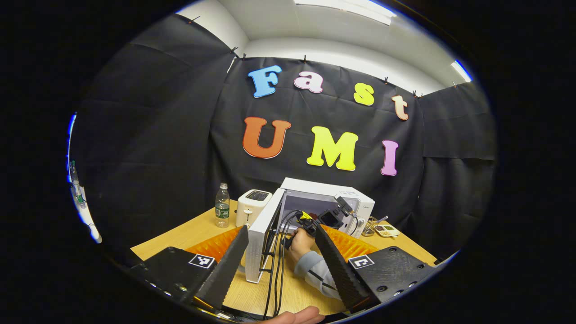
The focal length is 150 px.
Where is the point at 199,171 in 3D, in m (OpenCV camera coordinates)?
(-0.557, 0.047, 0.814)

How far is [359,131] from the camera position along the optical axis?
862mm

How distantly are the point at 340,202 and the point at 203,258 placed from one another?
454 mm

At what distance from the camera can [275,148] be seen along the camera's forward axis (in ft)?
2.887

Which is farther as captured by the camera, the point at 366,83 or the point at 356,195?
the point at 366,83

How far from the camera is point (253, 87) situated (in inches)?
34.50

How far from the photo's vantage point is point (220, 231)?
472 mm

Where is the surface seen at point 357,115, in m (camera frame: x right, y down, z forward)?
(0.507, -0.392, 0.859)

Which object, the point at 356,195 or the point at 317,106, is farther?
the point at 317,106

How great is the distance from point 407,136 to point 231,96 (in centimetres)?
133.5

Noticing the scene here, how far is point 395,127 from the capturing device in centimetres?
81.8

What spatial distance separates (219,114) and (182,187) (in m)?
0.585

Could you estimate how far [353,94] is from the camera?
0.859m

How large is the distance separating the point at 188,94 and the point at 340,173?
1.087 m

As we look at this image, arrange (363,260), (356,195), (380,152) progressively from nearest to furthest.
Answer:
(363,260) < (356,195) < (380,152)

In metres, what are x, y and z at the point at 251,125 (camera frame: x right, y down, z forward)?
(-0.214, -0.288, 0.874)

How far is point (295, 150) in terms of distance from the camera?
0.881 meters

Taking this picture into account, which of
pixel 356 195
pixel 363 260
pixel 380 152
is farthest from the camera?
pixel 380 152

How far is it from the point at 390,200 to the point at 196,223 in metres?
1.188

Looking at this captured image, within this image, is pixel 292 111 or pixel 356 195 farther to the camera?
pixel 292 111

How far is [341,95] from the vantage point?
2.848ft

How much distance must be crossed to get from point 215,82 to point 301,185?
931mm

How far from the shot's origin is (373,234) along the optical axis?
555mm
